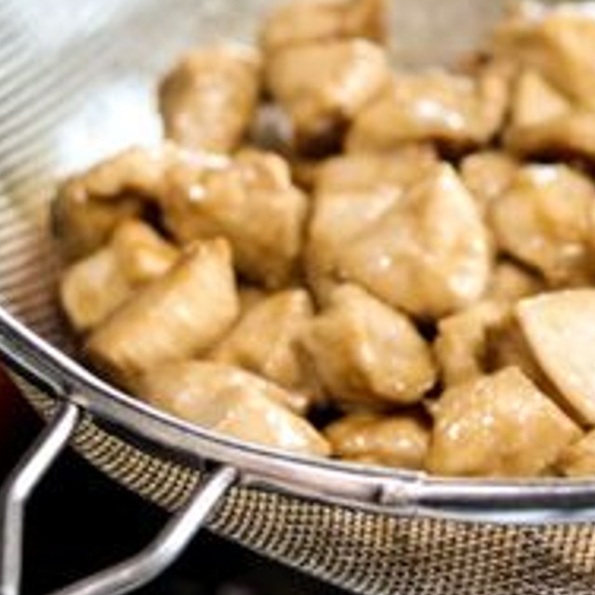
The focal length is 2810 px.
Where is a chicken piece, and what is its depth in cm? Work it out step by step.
Location: (231, 404)
Endpoints: (145, 375), (329, 446)
Size in pixels = √((329 − 145)² + (446 − 375)²) = 197 px
Real size ≈ 3.1 cm
Distance = focal length × real size / size in pixels = 2810 × 3.1 / 197 = 44.2 cm
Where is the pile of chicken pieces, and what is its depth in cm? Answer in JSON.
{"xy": [504, 249], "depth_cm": 48.6}
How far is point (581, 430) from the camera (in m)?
0.447
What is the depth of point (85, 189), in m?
0.478
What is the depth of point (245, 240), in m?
0.482
